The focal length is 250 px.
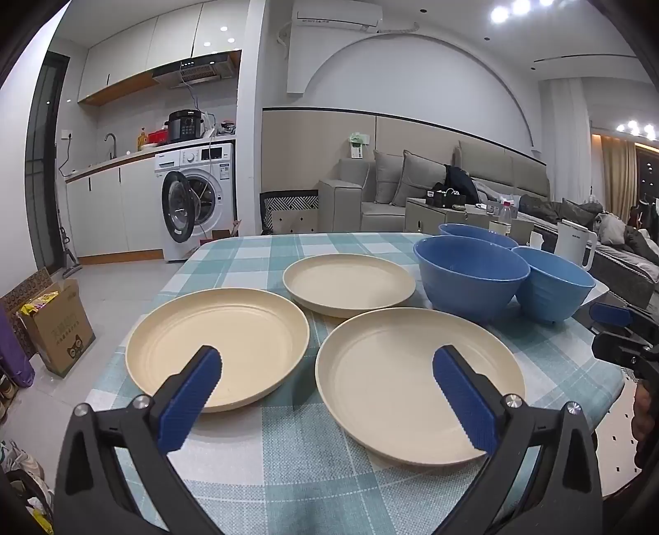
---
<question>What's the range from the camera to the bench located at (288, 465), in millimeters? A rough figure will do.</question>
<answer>136 millimetres</answer>
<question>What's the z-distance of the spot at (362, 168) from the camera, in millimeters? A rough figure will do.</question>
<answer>2059 millimetres</answer>
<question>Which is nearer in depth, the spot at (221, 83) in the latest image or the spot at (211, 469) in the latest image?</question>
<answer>the spot at (211, 469) in the latest image</answer>
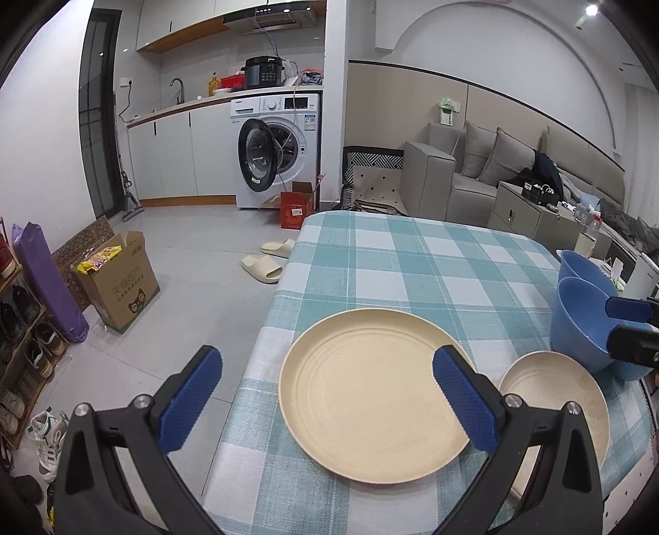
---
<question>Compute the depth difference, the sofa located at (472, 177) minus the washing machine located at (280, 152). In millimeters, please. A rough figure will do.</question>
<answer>283 millimetres</answer>
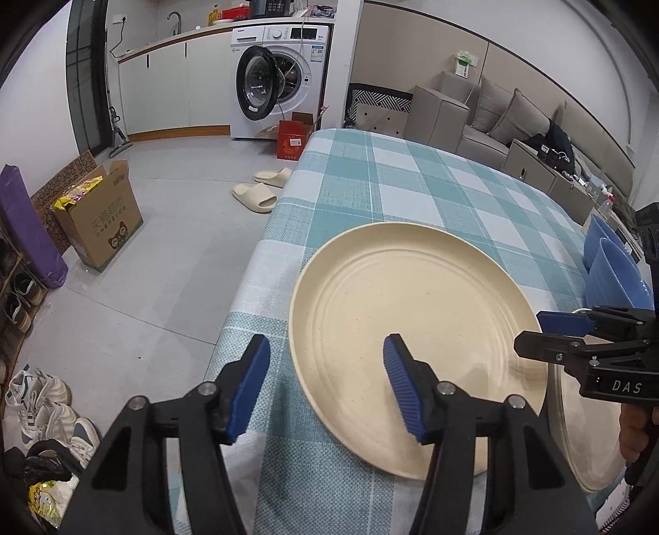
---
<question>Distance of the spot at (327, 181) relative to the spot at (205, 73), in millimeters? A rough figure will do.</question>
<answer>1772 millimetres</answer>
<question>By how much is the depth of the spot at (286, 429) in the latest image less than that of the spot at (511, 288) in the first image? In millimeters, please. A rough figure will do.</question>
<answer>111 millimetres</answer>
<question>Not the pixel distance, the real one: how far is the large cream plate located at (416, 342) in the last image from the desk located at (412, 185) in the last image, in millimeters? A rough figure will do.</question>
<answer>244 millimetres</answer>
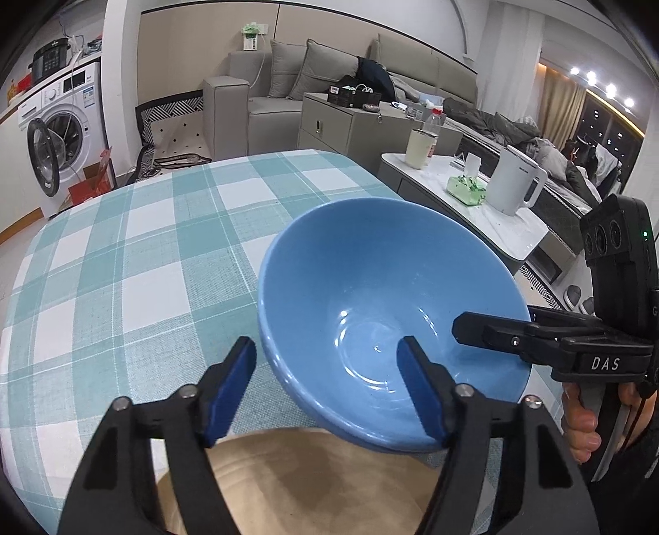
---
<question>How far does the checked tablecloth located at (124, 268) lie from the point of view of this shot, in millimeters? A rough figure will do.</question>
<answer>225 millimetres</answer>
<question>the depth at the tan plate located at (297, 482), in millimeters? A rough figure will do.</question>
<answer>121 millimetres</answer>
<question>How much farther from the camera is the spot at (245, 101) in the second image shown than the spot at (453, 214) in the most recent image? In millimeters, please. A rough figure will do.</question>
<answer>686 millimetres</answer>
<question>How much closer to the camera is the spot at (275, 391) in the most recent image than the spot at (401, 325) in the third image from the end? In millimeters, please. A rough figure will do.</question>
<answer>108 millimetres</answer>
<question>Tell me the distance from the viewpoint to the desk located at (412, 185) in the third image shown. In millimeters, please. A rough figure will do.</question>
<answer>328 millimetres</answer>
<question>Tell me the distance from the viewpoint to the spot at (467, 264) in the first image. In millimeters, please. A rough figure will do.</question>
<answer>360 millimetres</answer>
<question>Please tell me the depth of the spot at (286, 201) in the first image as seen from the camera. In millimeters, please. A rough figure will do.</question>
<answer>2201 millimetres</answer>
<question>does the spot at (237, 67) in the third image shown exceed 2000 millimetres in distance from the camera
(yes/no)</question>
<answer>no</answer>
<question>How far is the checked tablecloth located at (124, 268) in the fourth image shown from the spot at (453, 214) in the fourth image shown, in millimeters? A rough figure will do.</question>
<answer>744 millimetres</answer>
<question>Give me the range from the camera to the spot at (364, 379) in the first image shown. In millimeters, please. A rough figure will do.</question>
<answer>210 millimetres</answer>
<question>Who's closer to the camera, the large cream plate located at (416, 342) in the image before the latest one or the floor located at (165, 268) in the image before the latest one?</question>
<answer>the large cream plate</answer>
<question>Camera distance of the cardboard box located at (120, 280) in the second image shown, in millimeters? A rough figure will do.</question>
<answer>742 millimetres</answer>
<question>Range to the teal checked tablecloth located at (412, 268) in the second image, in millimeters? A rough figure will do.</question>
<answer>422 millimetres</answer>
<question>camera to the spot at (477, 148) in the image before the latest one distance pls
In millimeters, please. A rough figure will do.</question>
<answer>1152 millimetres</answer>
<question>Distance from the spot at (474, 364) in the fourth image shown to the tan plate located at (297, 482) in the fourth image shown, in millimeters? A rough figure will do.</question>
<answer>145 millimetres</answer>
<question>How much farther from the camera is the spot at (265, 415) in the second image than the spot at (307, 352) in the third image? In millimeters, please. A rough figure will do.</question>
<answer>65 millimetres</answer>
